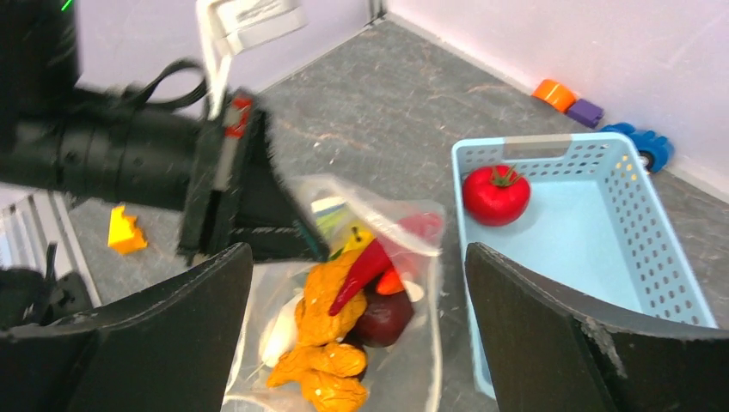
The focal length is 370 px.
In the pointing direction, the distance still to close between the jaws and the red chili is 6.7 cm.
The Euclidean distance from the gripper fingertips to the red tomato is 33.8 cm.
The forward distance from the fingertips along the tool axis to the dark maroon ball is 4.5 cm.
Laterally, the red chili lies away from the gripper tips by 0.4 cm right.
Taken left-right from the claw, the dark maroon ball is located 2.0 cm right.
